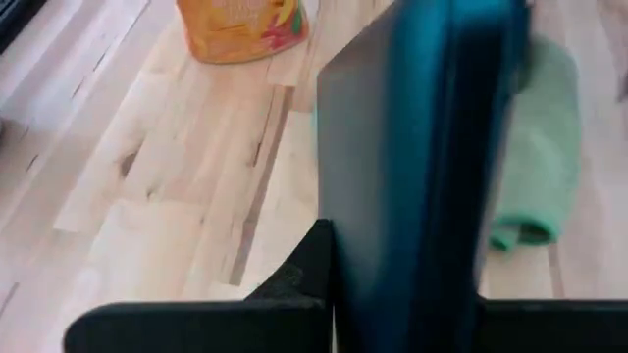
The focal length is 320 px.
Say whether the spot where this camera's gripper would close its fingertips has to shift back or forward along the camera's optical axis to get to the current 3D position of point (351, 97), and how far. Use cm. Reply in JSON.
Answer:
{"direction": "back", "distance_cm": 2.8}

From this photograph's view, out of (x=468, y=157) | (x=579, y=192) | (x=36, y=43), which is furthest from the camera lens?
(x=36, y=43)

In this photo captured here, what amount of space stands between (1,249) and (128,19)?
0.968ft

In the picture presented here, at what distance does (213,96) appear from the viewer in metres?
0.329

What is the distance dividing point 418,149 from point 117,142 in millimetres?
340

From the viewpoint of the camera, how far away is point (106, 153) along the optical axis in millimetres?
305

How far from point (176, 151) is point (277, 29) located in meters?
0.159

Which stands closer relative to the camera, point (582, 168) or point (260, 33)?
point (582, 168)

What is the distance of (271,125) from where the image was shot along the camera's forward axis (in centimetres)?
30.8

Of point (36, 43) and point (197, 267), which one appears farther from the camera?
point (36, 43)

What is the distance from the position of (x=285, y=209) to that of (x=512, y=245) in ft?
0.589

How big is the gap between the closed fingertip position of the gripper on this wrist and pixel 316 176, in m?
0.173

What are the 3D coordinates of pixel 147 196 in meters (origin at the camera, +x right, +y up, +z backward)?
(-0.150, -0.015, -0.280)

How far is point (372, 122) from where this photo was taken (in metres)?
0.064

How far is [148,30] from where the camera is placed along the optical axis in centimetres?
38.5

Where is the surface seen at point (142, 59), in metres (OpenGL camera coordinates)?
(-0.200, 0.139, -0.362)

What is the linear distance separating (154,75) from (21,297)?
23.6cm

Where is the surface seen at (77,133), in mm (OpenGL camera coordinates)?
(-243, 47, -319)

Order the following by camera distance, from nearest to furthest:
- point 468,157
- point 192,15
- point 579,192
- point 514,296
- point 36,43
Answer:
point 468,157
point 514,296
point 579,192
point 192,15
point 36,43

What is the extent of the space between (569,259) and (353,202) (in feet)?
0.807

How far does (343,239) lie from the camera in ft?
0.274

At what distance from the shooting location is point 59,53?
377mm

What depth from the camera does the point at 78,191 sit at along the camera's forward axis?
287 mm

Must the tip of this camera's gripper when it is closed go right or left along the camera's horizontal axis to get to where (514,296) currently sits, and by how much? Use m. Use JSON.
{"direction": "right", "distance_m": 0.132}

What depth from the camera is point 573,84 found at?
0.277m

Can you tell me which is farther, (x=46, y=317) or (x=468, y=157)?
(x=46, y=317)

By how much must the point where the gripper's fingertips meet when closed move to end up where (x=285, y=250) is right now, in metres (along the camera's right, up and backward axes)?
(-0.035, -0.037, -0.142)
